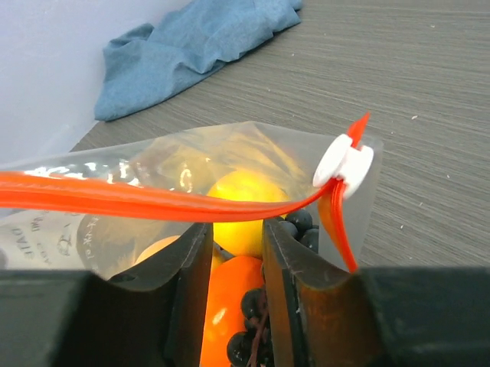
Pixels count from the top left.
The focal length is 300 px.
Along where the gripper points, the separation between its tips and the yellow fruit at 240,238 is 3.6 centimeters.
